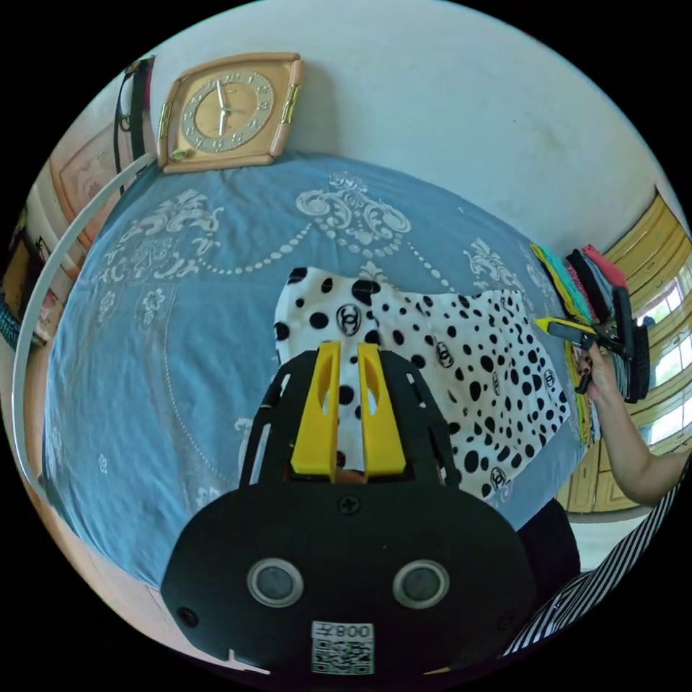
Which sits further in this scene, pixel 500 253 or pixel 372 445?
pixel 500 253

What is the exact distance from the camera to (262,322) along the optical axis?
24.1 centimetres

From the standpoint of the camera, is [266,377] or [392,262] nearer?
[266,377]

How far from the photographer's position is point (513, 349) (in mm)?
349

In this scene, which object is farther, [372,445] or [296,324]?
[296,324]

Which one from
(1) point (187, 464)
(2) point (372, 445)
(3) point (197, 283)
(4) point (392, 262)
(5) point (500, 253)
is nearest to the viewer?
(2) point (372, 445)

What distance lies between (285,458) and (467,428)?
0.911ft

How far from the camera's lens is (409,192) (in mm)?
478

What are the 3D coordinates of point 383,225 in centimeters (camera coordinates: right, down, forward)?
(7.3, -27.1, 38.1)

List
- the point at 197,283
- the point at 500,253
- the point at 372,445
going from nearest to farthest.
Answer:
the point at 372,445 < the point at 197,283 < the point at 500,253

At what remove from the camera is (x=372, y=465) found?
0.205ft

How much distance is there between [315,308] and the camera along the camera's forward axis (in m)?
0.225

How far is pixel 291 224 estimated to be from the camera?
0.316 metres

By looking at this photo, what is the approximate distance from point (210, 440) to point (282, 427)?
176mm

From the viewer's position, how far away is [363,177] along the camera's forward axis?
447 mm

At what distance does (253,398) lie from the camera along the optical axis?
20.6 cm

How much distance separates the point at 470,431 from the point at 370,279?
0.916 feet

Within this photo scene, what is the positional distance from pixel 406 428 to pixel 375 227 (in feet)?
1.355

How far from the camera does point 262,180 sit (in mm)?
349

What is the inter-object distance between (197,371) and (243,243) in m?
0.216

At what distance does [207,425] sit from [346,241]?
0.352 metres

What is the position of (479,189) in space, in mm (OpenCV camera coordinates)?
(541, -672, 569)

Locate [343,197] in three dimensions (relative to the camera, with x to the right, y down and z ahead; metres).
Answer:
(-0.015, -0.356, 0.387)
